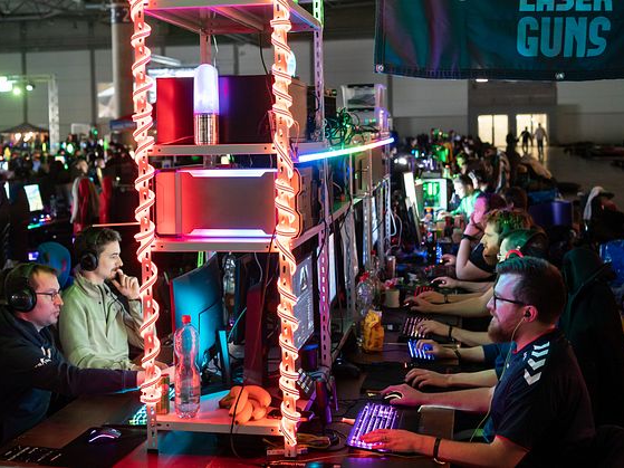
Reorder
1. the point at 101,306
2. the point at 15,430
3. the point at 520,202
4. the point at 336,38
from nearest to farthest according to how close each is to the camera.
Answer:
the point at 15,430
the point at 101,306
the point at 520,202
the point at 336,38

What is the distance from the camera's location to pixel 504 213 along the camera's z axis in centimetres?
539

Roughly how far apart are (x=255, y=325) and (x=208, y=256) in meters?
1.11

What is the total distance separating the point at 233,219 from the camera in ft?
8.85

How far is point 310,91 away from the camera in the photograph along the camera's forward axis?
3292mm

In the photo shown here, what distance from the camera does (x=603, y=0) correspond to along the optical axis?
3.01 metres

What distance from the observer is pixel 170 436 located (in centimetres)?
285

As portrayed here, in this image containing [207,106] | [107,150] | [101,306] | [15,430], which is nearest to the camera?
[207,106]

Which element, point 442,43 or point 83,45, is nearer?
point 442,43

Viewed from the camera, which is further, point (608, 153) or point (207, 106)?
point (608, 153)

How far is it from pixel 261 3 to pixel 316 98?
0.72 metres

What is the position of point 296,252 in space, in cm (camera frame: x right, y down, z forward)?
(-6, 7, 311)

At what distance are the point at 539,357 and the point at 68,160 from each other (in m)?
17.9

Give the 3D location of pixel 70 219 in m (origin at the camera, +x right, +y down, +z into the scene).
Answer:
(-3.38, -0.20, 11.84)

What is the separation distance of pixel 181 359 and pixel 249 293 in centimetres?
33

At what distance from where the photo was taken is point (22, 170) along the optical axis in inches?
629

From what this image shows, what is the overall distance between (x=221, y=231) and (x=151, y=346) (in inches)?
16.8

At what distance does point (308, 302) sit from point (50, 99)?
87.9 feet

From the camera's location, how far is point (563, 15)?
119 inches

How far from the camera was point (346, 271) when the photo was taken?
173 inches

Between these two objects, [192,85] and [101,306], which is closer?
[192,85]

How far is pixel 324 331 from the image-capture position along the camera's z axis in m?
3.33

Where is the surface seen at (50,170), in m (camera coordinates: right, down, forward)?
(-4.22, -1.03, 13.64)
